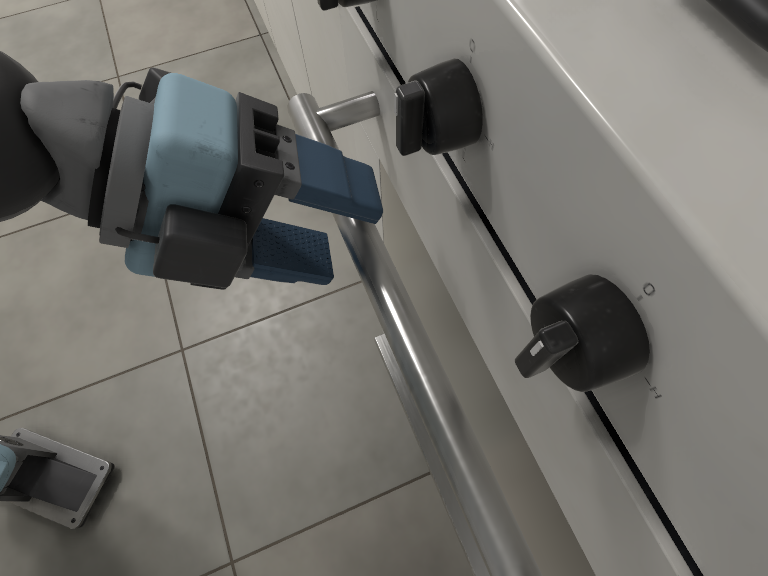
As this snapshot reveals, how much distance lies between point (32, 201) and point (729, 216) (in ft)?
0.831

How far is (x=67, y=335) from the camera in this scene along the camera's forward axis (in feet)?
3.465

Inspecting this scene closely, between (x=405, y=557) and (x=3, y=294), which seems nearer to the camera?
(x=405, y=557)

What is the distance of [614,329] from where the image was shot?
14.3cm

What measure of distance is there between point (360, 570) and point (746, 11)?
951 mm

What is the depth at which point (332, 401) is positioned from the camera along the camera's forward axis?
977mm

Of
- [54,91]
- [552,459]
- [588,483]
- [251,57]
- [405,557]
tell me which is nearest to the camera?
[54,91]

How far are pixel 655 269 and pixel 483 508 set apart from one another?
136mm

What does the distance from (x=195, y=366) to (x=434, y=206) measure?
0.889 meters

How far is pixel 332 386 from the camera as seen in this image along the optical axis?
3.251 ft

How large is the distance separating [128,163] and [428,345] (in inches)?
6.44

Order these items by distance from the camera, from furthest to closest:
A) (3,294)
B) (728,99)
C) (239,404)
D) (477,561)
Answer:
1. (3,294)
2. (239,404)
3. (477,561)
4. (728,99)

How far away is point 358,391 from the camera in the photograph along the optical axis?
0.985m

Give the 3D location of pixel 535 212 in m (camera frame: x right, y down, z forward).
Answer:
(0.061, -0.031, 0.185)

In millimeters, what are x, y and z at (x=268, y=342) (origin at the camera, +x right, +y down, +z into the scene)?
(-263, 124, 1036)

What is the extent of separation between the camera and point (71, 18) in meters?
1.522

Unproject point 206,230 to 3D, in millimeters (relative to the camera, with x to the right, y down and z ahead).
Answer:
(-80, -26, 205)

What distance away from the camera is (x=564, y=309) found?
149mm

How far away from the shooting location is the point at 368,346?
1.026m

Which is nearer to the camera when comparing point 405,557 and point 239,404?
point 405,557

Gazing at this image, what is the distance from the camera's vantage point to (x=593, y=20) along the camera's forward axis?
0.486 feet

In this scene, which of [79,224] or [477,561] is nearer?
[477,561]

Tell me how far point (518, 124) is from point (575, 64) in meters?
0.034
